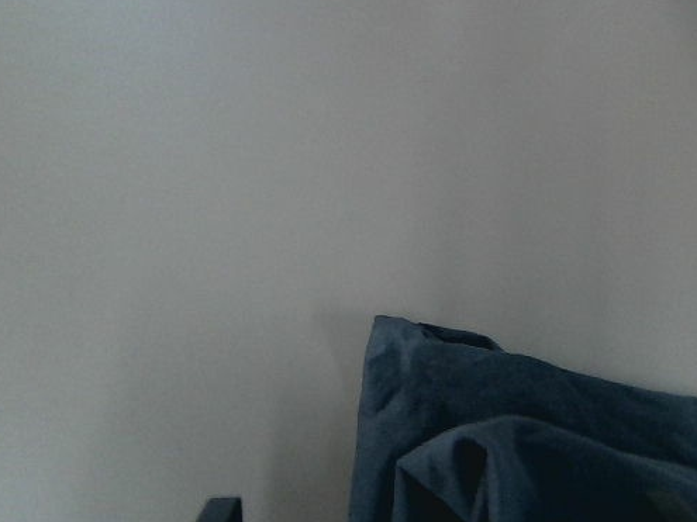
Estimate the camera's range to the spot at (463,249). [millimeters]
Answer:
300 mm
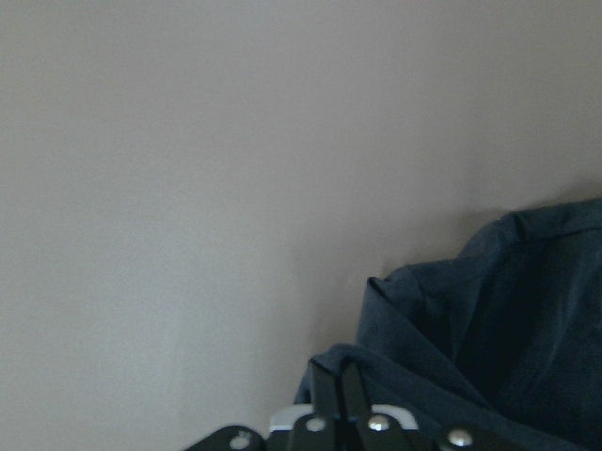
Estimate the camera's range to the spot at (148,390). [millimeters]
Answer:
225 mm
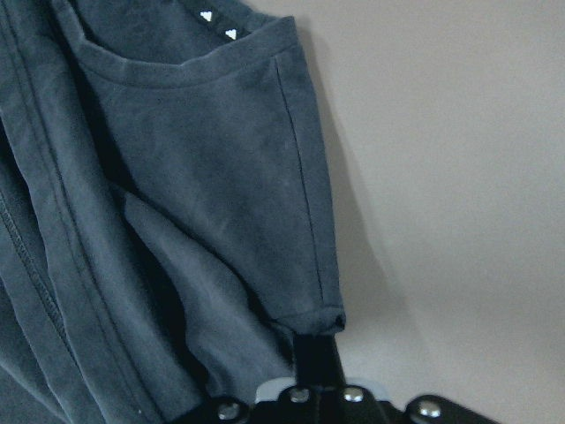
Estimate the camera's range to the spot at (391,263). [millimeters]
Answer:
206 mm
